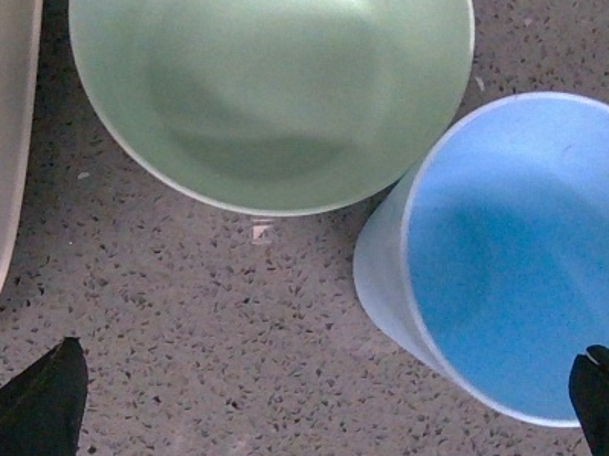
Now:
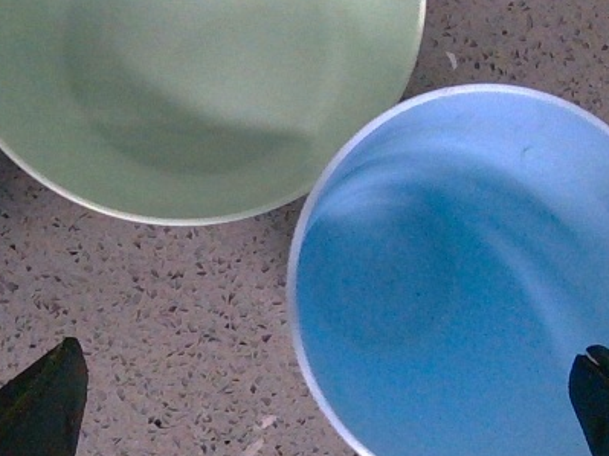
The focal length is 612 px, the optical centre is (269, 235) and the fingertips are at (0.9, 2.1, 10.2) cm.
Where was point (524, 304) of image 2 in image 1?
[559, 286]
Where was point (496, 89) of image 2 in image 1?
[546, 96]
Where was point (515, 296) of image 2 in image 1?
[550, 280]
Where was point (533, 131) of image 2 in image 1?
[574, 131]
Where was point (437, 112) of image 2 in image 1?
[496, 119]
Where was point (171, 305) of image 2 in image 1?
[245, 297]
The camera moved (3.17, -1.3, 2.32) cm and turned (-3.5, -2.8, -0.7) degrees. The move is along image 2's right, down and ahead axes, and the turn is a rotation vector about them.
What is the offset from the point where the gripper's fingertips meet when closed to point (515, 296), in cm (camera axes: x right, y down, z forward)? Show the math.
Same point in image 1: (550, 280)
Lens distortion: small
Corrected for the turn = (550, 280) rotated by (3.5, 2.8, 0.7) degrees = (586, 247)
Disparity in x = 586 - 515 = 71 px
Pixels from centre = 586 - 269 = 317 px
Depth = (focal length * move right - pixels from centre * move ahead) / disparity = (612 * 3.17 - 317 * 2.32) / 71 = (1940.04 - 735.44) / 71 = 1204.6 / 71 = 17.0 cm
Right of the camera = (x - centre x) * depth / focal length = (515 - 269) * 17.0 / 612 = 6.8 cm
Down from the camera = (y - centre y) * depth / focal length = (296 - 235) * 17.0 / 612 = 1.7 cm
From the fingertips = (right, down, depth) - fingertips = (6.8, 1.7, 17.0) - (0.9, 2.1, 10.2) = (5.9, -0.4, 6.8) cm
Between the fingers? no
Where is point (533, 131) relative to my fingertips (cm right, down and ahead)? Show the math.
Same point in image 1: (574, 131)
Lens distortion: small
Corrected for the turn = (574, 131) rotated by (3.5, 2.8, 0.7) degrees = (618, 93)
Disparity in x = 618 - 533 = 85 px
Pixels from centre = 618 - 269 = 349 px
Depth = (focal length * move right - pixels from centre * move ahead) / disparity = (612 * 3.17 - 349 * 2.32) / 85 = (1940.04 - 809.68) / 85 = 1130.36 / 85 = 13.3 cm
Right of the camera = (x - centre x) * depth / focal length = (533 - 269) * 13.3 / 612 = 5.7 cm
Down from the camera = (y - centre y) * depth / focal length = (131 - 235) * 13.3 / 612 = -2.3 cm
From the fingertips = (right, down, depth) - fingertips = (5.7, -2.3, 13.3) - (0.9, 2.1, 10.2) = (4.8, -4.4, 3.1) cm
Between the fingers? no
